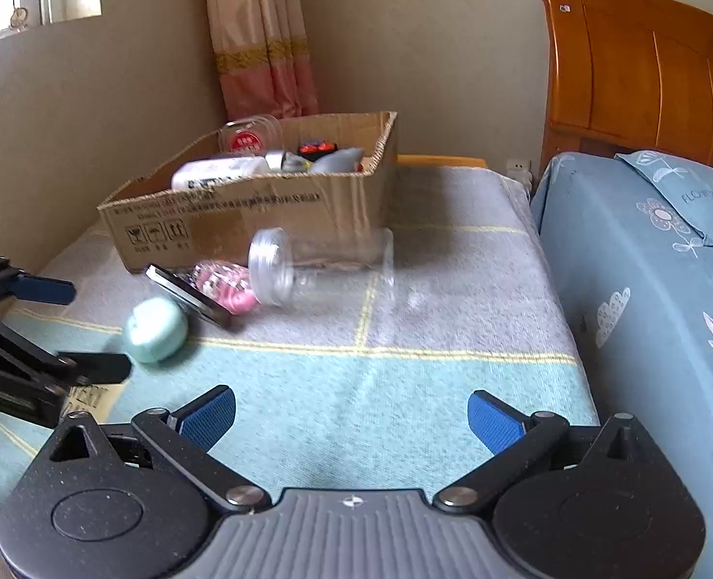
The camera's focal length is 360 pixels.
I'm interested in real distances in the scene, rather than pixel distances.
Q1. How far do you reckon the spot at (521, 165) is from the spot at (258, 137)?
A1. From the spot at (521, 165) to the spot at (258, 137) it is 99.5 centimetres.

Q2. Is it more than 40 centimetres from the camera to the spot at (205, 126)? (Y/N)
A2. Y.

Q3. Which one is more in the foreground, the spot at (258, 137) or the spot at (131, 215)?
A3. Depth-wise, of the spot at (258, 137) and the spot at (131, 215), the nearer is the spot at (131, 215).

